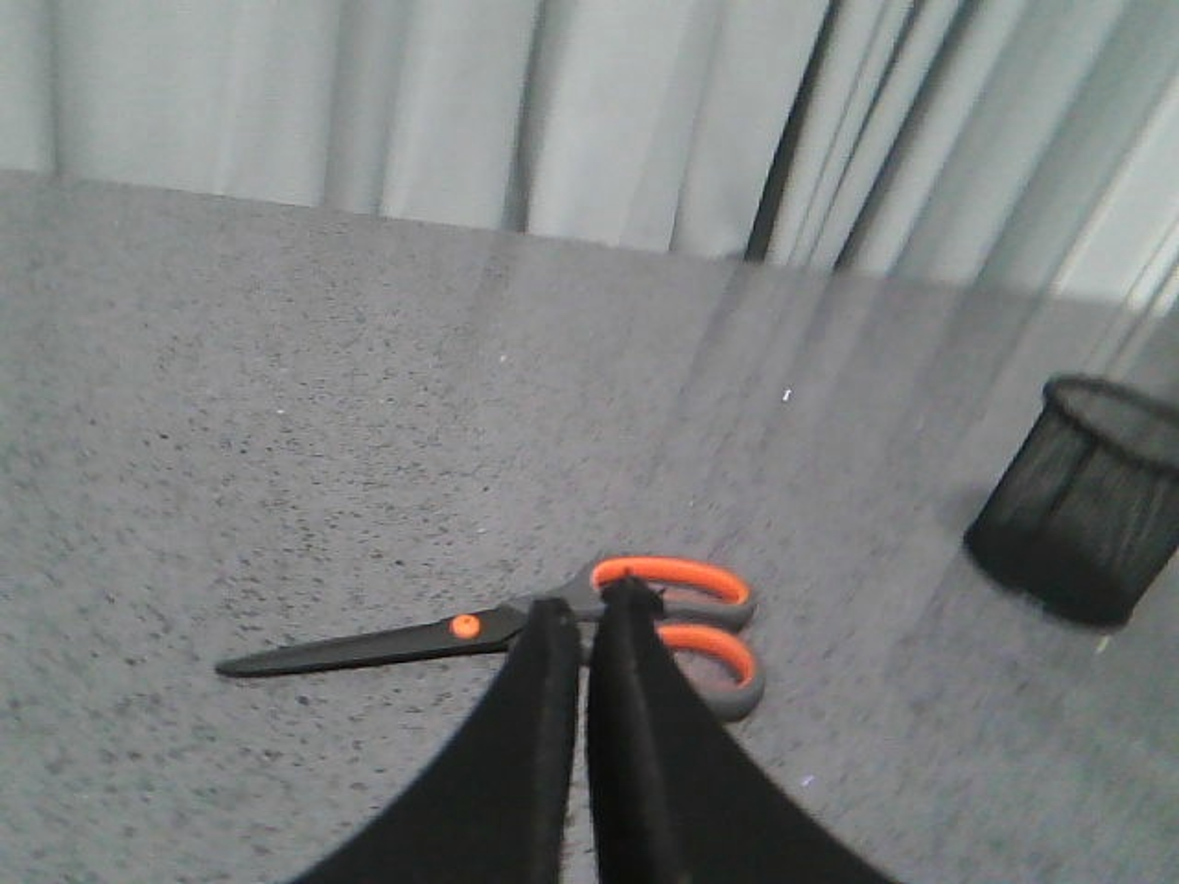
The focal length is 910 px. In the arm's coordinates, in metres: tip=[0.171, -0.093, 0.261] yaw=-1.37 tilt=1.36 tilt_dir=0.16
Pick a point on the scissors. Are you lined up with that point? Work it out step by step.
Scissors: at (468, 628)
Going straight down, the gripper lands: below the image
Gap right in the image ≈ -0.005 m
Gap up in the image ≈ 0.142 m
Image right, in the arm's axes = (cos(yaw), sin(yaw)) = (cos(-1.37), sin(-1.37)) = (0.199, -0.980)
Image up, in the arm's axes = (-sin(yaw), cos(yaw)) = (0.980, 0.199)
Move = gap right × image right + gap up × image up = -0.005 × (0.199, -0.980) + 0.142 × (0.980, 0.199) = (0.138, 0.033) m
New position = tip + move = (0.171, -0.093) + (0.138, 0.033) = (0.309, -0.060) m
Distance to move = √(0.138² + 0.033²) = 0.142 m
Lined up (within 0.02 m)? 0.142 ≥ 0.02, so no
